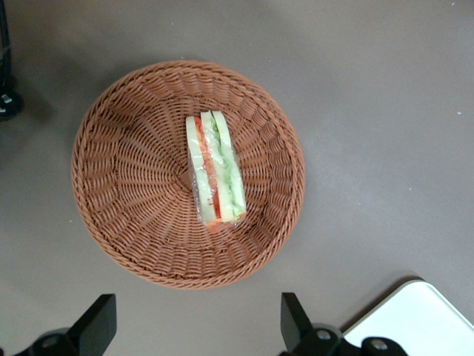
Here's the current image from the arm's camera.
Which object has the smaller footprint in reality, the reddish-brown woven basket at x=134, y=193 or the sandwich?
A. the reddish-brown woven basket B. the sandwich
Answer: B
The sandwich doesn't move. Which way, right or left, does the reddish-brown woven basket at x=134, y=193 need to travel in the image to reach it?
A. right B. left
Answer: A
